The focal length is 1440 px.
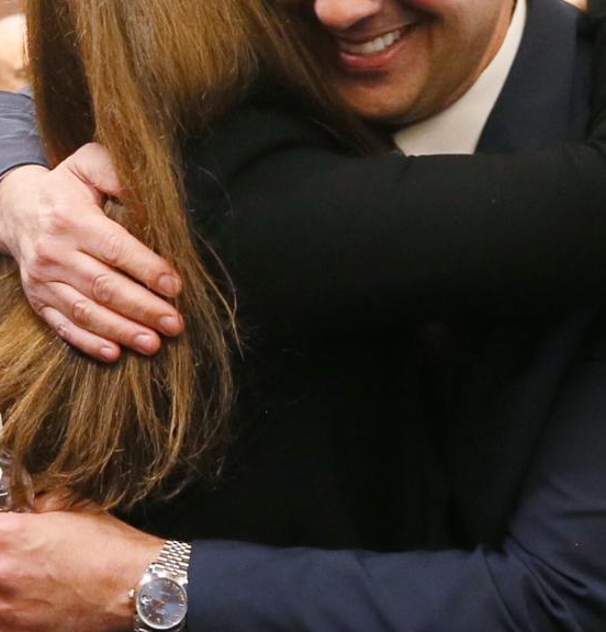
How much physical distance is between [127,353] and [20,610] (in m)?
0.21

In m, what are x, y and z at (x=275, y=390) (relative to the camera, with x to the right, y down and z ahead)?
(-0.02, 0.06, 1.14)

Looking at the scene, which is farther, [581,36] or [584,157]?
[581,36]

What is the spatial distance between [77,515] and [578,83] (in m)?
0.58

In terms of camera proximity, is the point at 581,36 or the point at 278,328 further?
the point at 581,36

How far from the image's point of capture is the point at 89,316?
1137 mm

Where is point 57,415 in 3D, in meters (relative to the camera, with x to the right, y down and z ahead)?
(-0.19, 0.08, 1.15)

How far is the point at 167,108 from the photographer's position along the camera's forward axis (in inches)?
44.4

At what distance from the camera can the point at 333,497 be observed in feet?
3.83

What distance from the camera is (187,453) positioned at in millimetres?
1120

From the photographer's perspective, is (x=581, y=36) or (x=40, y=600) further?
(x=581, y=36)

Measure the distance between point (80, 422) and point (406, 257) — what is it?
0.93 feet

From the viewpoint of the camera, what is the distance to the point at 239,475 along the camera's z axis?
1.16 metres

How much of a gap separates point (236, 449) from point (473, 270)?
0.24 meters

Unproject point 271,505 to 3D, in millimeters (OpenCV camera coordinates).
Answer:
(-25, 152, 1172)

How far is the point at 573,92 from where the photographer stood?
1280mm

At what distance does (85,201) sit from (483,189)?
0.33 m

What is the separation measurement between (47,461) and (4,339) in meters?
0.12

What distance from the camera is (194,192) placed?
3.73 feet

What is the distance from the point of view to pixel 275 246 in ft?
3.65

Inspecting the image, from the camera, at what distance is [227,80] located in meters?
1.14
